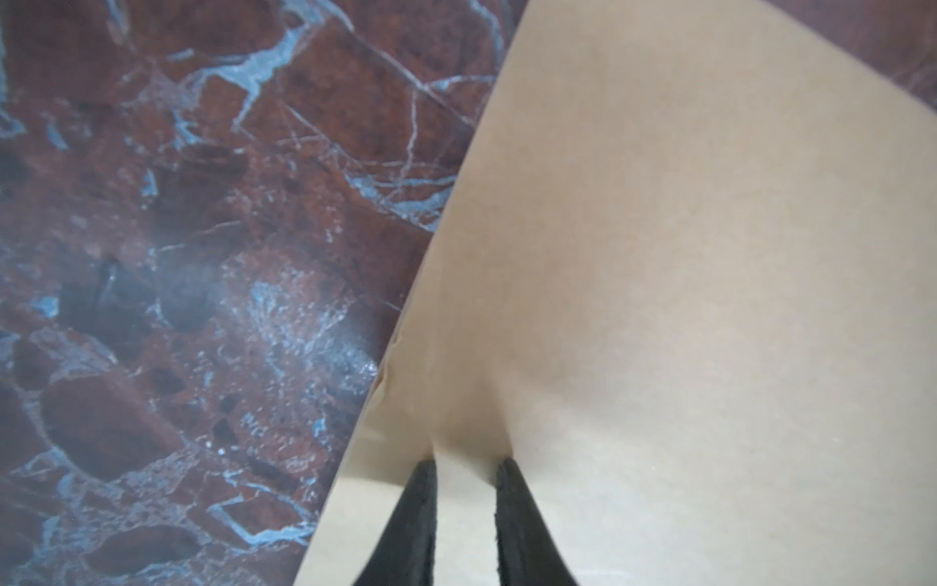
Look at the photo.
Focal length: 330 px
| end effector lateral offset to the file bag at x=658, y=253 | Right by 4.6 cm. |
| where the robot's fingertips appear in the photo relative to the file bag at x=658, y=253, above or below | Below. |
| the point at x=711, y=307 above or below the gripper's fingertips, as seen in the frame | Above. |
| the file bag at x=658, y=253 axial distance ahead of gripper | 1.1 cm. |
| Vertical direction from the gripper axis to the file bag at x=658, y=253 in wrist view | Up. |
